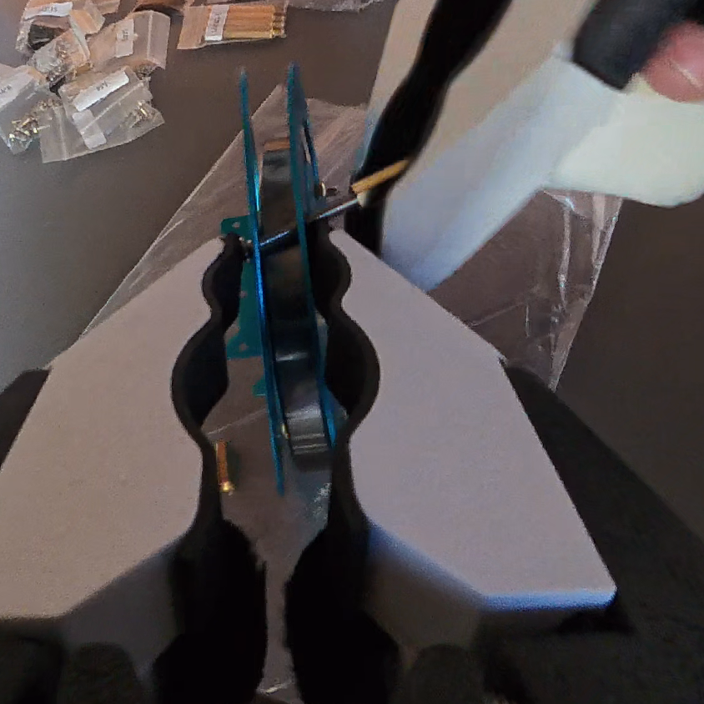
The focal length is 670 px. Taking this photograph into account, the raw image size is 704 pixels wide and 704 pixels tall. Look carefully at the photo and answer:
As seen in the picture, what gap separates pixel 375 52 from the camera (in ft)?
1.096

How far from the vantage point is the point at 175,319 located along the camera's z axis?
4.03 inches

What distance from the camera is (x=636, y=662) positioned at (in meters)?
0.066

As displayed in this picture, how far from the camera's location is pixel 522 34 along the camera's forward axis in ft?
0.380

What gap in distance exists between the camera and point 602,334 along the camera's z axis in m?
0.246

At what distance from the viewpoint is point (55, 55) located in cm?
35.1

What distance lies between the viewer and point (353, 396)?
4.25 inches

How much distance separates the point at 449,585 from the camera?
7.0cm
